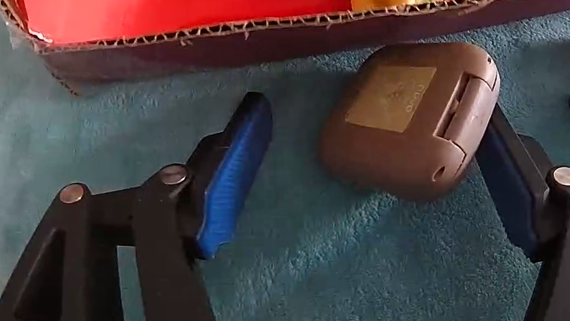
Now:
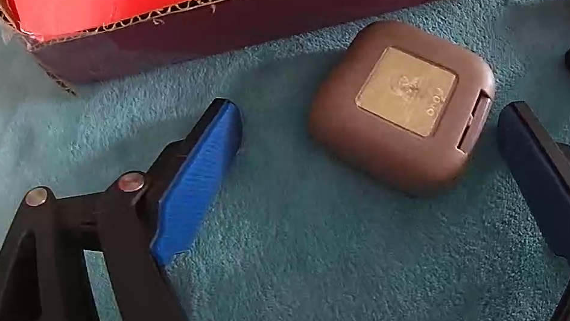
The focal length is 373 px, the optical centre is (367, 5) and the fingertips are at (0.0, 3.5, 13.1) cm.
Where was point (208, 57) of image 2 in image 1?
[223, 70]
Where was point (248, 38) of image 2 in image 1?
[267, 57]
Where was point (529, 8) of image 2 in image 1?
[538, 49]
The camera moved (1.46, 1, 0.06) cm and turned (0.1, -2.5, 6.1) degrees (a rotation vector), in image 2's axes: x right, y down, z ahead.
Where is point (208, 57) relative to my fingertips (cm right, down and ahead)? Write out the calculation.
Same point in image 1: (223, 70)
Lens distortion: significant, but it mostly cancels in the depth
Without the rotation = (223, 70) rotated by (-0.1, 2.5, -6.1) degrees = (249, 84)
Disparity in x = 249 - 208 = 41 px
Pixels from centre = 249 - 367 = -118 px
Depth = (focal length · move right - pixels from centre · move ahead) / disparity = (373 · 1.46 - (-118) · 0.06) / 41 = (544.58 - (-7.08)) / 41 = 551.66 / 41 = 13.5 cm
Right of the camera ≈ -6.2 cm
Down from the camera ≈ 2.0 cm
From the fingertips = (right, down, depth) - fingertips = (-6.2, 2.0, 13.5) - (0.0, 3.5, 13.1) = (-6.2, -1.5, 0.4) cm
Between the fingers? no
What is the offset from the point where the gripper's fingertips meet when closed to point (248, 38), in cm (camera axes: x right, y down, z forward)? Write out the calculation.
Same point in image 1: (267, 57)
Lens distortion: small
Without the rotation = (267, 57) rotated by (-0.1, 2.5, -6.1) degrees = (290, 66)
Disparity in x = 290 - 248 = 42 px
Pixels from centre = 290 - 367 = -77 px
Depth = (focal length · move right - pixels from centre · move ahead) / disparity = (373 · 1.46 - (-77) · 0.06) / 42 = (544.58 - (-4.62)) / 42 = 549.2 / 42 = 13.1 cm
Right of the camera = (x - centre x) · depth / focal length = (248 - 367) · 13.1 / 373 = -4.2 cm
Down from the camera = (y - centre y) · depth / focal length = (38 - 5) · 13.1 / 373 = 1.2 cm
From the fingertips = (right, down, depth) - fingertips = (-4.2, 1.2, 13.1) - (0.0, 3.5, 13.1) = (-4.2, -2.3, 0.0) cm
Between the fingers? no
